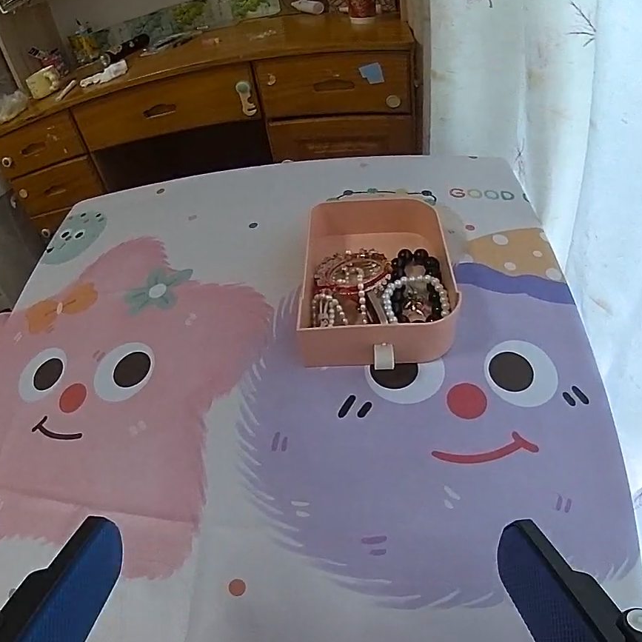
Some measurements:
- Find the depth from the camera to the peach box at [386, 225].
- Maybe 46.4 centimeters.
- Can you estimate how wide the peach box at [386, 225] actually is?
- Close to 14.4 centimeters.
